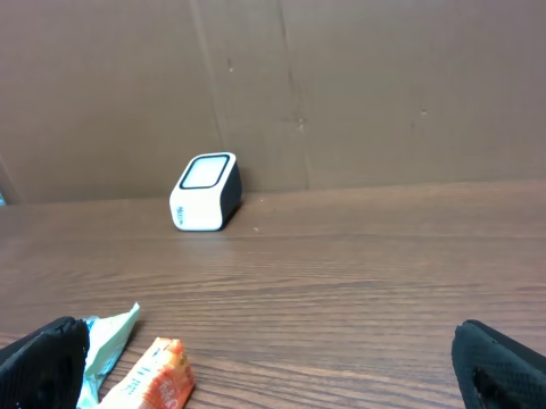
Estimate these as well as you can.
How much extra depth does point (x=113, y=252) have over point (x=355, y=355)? 0.262 m
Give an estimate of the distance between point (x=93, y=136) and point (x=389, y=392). 0.726 m
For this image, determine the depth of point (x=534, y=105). 0.492 m
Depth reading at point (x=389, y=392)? 0.276 m
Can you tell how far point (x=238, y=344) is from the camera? 0.350 m
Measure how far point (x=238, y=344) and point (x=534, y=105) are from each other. 0.493 m
